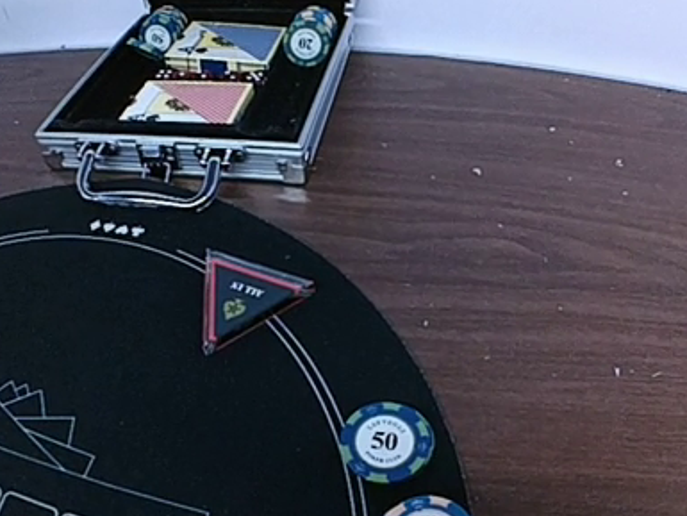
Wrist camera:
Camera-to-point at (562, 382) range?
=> 29.1 centimetres
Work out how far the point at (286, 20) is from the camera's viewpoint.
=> 51.2 centimetres
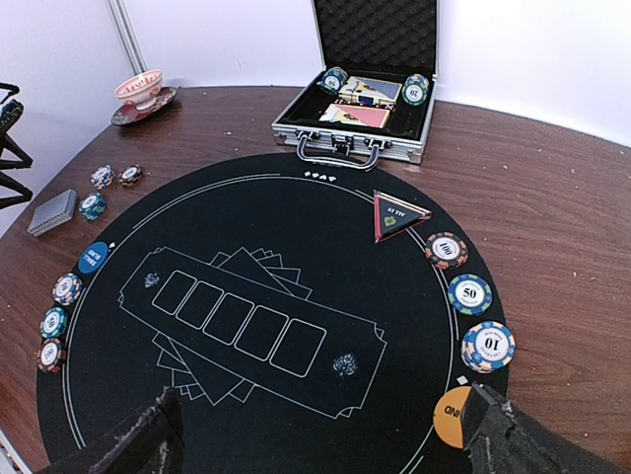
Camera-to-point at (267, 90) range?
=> 60.2 centimetres
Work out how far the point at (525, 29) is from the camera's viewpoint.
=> 38.3 centimetres
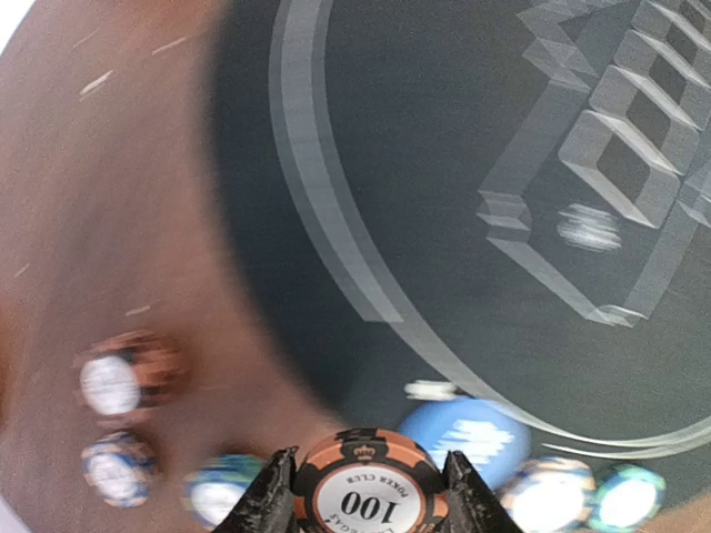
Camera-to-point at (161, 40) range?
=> 16.1 centimetres
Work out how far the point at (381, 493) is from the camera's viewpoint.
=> 8.0 centimetres
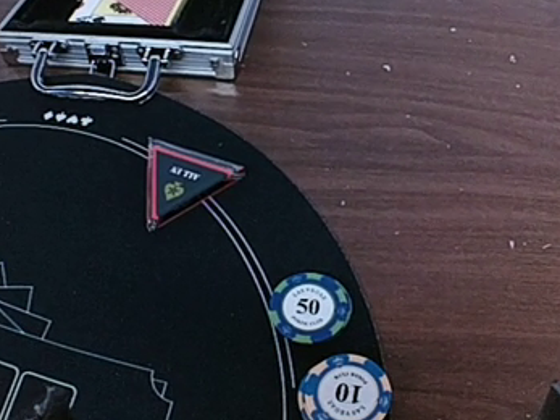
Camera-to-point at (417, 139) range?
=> 36.2 centimetres
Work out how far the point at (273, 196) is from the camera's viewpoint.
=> 33.1 centimetres
